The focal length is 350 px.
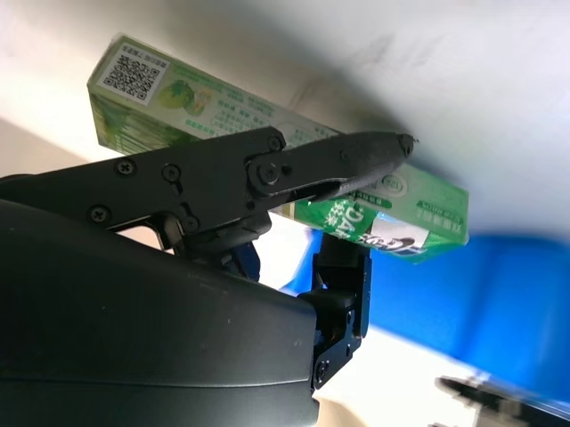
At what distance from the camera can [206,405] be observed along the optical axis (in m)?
0.064

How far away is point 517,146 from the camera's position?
113mm

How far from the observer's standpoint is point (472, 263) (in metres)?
0.189

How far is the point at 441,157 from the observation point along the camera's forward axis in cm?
13.4

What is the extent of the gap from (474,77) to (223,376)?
9.6 centimetres

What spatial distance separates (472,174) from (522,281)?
0.066 meters

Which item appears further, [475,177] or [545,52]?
[475,177]

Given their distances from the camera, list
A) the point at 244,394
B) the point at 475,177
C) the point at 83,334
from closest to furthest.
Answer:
the point at 83,334 < the point at 244,394 < the point at 475,177

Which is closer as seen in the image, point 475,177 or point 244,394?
point 244,394

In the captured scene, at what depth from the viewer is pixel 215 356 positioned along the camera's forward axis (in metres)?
0.066

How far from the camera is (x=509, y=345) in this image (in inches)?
6.17

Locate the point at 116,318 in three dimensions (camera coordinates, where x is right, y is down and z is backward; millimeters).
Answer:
(-27, 16, -53)

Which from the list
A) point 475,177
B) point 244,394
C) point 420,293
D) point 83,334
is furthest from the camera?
point 420,293

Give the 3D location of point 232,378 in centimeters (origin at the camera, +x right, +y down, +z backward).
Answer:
(-1.2, 3.2, -6.9)

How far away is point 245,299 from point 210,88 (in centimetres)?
6.3

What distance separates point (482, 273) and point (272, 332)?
5.81 inches

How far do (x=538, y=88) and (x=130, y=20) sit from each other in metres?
0.128

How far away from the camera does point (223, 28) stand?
0.109 m

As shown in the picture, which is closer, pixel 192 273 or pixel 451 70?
pixel 192 273

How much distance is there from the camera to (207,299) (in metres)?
0.065

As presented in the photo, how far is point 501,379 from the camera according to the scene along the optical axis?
15.3cm

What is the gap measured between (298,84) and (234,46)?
0.96 inches

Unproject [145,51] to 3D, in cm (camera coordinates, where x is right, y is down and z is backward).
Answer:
(-4.1, -4.6, -9.7)
